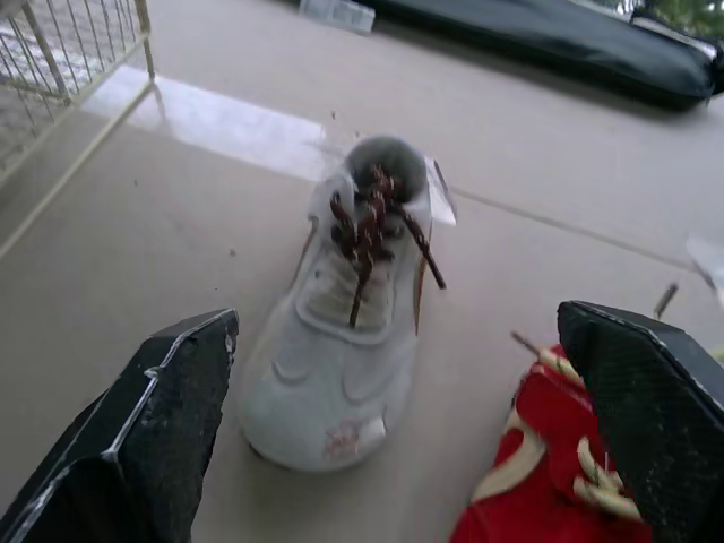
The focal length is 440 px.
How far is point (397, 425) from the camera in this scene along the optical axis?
213mm

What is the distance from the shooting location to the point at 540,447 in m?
0.192

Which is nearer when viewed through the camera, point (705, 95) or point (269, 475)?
point (269, 475)

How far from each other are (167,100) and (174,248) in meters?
0.131

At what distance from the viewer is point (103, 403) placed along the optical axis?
0.064 meters

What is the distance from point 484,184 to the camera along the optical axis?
32.2 centimetres

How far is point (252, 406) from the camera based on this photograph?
177 millimetres

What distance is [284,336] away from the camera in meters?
0.185

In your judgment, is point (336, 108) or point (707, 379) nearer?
point (707, 379)

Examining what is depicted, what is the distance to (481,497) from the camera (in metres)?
0.191

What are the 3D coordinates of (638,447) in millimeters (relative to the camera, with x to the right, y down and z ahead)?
(46, 29, 74)

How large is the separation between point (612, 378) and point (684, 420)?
1.8cm

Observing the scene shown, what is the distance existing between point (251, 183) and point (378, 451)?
0.596 ft

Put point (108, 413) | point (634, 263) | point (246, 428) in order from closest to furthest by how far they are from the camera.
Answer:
1. point (108, 413)
2. point (246, 428)
3. point (634, 263)

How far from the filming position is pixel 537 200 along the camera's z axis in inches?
12.75

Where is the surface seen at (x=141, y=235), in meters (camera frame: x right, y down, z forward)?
(-0.126, -0.023, 0.252)

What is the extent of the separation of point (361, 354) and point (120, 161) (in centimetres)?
20.1

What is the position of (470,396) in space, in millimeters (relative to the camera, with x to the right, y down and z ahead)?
(55, 62, 228)

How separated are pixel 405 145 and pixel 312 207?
58 mm

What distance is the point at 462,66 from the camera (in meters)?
0.415

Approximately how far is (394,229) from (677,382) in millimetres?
149

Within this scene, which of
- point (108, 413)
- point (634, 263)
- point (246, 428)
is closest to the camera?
point (108, 413)

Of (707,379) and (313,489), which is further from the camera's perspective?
(313,489)
